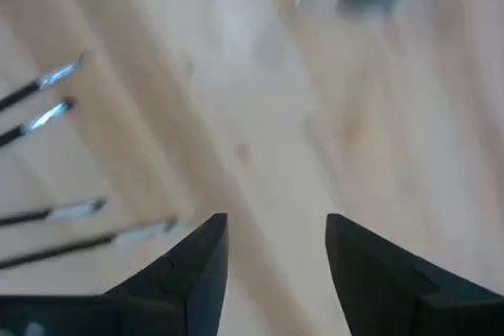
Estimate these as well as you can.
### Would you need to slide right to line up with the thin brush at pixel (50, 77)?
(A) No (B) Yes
(A)

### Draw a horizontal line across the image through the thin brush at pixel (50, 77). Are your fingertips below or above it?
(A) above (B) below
(B)

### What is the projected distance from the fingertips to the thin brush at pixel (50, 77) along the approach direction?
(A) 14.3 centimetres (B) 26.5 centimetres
(A)

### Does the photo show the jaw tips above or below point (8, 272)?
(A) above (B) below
(A)

